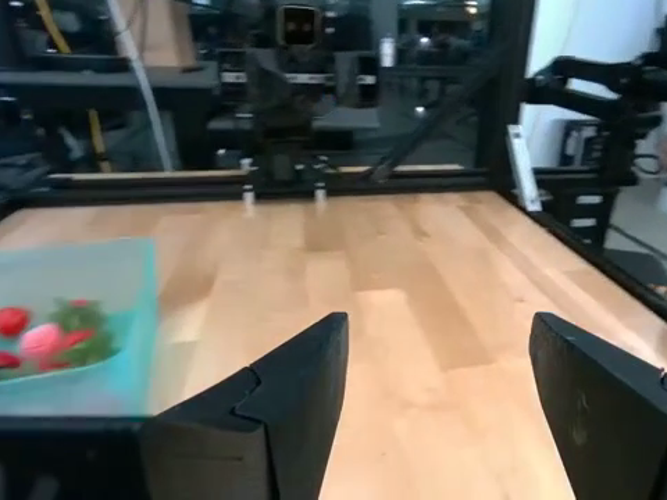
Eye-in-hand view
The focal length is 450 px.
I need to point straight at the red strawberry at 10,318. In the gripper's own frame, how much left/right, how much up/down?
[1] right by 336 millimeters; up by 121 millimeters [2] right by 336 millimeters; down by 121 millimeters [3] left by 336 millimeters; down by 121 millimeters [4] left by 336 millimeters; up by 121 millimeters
3
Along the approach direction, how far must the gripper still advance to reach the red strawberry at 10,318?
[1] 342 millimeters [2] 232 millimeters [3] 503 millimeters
2
